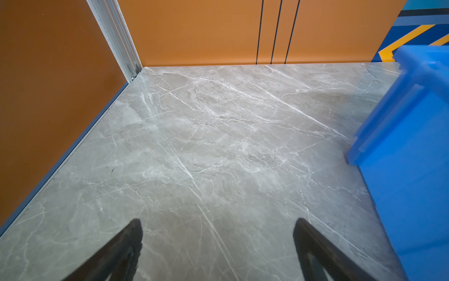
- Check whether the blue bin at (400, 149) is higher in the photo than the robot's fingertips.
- Yes.
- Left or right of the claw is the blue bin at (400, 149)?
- Right.
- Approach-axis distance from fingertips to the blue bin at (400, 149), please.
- 5.2cm.
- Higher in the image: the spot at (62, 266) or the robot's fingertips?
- The robot's fingertips.
